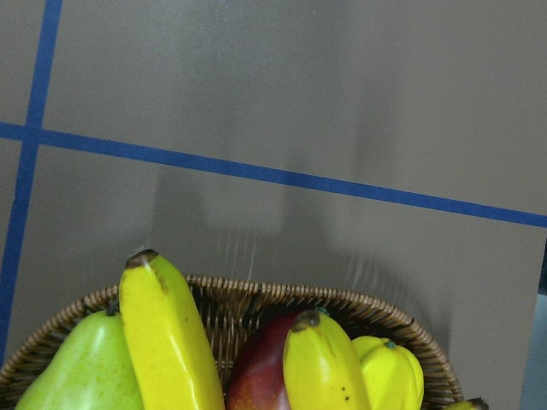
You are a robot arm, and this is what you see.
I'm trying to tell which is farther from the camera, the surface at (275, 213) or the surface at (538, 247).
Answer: surface at (538, 247)
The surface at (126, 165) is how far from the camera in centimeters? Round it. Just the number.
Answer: 27
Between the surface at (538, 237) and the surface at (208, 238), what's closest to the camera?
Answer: surface at (208, 238)
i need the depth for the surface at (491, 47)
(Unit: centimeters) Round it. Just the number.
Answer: 32
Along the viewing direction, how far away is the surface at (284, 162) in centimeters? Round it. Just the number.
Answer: 29
